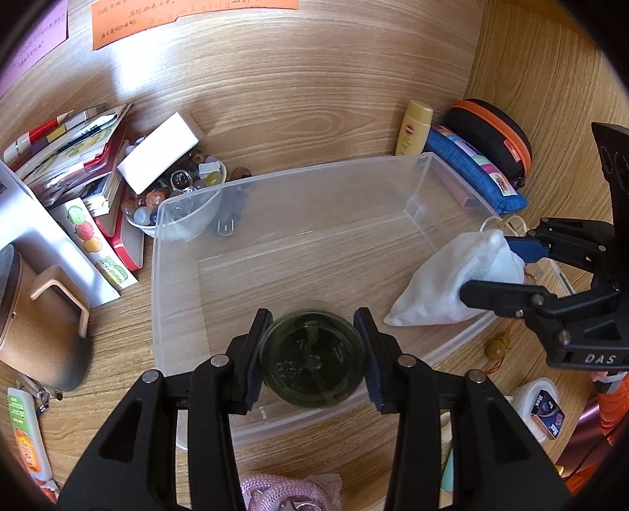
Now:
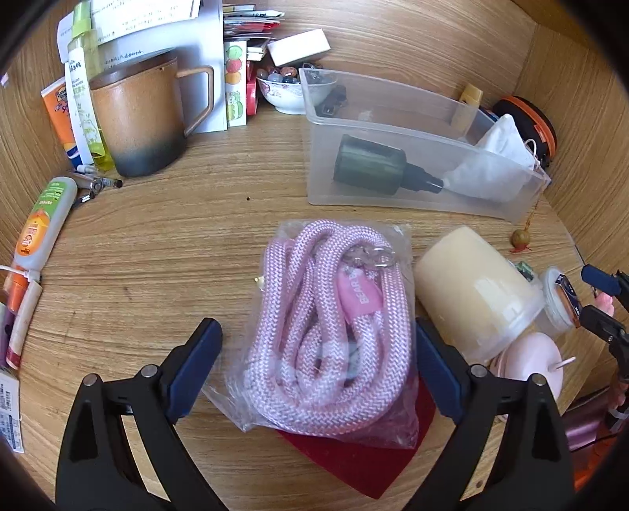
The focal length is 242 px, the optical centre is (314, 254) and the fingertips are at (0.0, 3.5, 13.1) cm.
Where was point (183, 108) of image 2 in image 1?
[63, 309]
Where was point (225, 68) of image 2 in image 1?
[78, 237]
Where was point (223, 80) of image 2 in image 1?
[84, 253]
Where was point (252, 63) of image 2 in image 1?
[103, 216]
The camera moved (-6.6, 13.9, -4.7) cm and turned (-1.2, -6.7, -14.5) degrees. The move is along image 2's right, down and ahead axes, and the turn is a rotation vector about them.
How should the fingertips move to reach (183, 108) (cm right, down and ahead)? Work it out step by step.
Same point in image 1: (63, 309)
Lens distortion: too large to triangulate
Depth by eye ≈ 19.0 cm
Right of the camera ≈ -13.6 cm
Down from the camera ≈ -15.1 cm
From the fingertips = (right, down, depth) − fingertips = (-13.6, -15.1, 19.0) − (0.0, 3.5, 13.1) = (-13.6, -18.6, 5.9) cm
Between the fingers? no
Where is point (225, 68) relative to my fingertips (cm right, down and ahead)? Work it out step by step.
Same point in image 1: (78, 237)
Lens distortion: too large to triangulate
Depth by eye ≈ 18.8 cm
Right of the camera ≈ -9.5 cm
Down from the camera ≈ -19.9 cm
From the fingertips = (right, down, depth) − fingertips = (-9.5, -19.9, 18.8) − (0.0, 3.5, 13.1) = (-9.5, -23.4, 5.7) cm
Between the fingers? no
